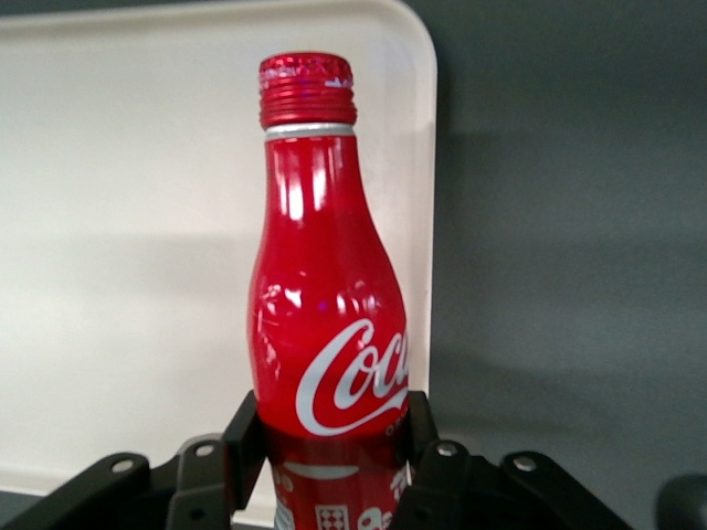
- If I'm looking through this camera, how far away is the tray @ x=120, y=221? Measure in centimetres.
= 23
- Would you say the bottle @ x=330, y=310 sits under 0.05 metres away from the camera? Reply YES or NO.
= NO.
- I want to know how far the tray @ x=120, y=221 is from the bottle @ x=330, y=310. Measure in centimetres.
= 17
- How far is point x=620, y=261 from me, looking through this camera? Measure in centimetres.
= 19
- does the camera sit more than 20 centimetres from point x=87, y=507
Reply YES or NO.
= NO.
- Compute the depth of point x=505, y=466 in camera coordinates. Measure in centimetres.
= 10
